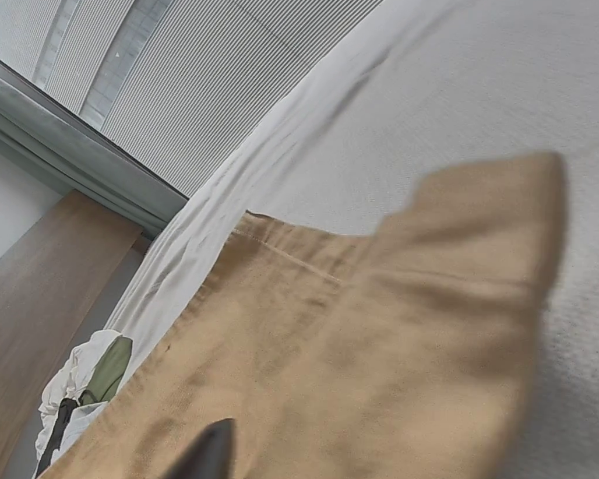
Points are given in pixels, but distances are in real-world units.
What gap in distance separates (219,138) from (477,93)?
1.123m

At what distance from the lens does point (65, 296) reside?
84.9 cm

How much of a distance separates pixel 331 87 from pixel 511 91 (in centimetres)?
38.2

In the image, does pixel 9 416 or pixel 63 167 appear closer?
pixel 9 416

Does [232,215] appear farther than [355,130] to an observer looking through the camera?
Yes

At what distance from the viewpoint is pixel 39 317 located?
746 millimetres

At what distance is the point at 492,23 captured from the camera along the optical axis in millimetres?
195

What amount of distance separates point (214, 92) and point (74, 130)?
607mm

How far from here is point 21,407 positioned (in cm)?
55.5

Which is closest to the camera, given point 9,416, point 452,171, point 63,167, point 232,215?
point 452,171

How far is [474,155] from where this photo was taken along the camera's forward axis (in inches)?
5.29

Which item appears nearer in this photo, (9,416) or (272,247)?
(272,247)

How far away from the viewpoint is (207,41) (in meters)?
0.949

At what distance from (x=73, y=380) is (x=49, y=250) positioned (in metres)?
0.754

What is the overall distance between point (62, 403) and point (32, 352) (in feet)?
1.740

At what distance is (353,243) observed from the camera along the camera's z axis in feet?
0.475

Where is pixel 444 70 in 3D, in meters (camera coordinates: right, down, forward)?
(0.115, -0.131, 0.210)

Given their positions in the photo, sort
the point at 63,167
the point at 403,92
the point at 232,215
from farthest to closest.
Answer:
the point at 63,167 → the point at 232,215 → the point at 403,92

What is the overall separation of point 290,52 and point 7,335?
132.1 cm

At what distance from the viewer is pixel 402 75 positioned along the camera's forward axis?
0.271m

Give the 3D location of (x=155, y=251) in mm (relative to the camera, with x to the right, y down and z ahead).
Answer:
(-507, 38, 989)

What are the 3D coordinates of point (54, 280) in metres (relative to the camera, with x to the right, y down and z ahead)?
(-0.869, 0.135, 0.853)

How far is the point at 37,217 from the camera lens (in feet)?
3.252
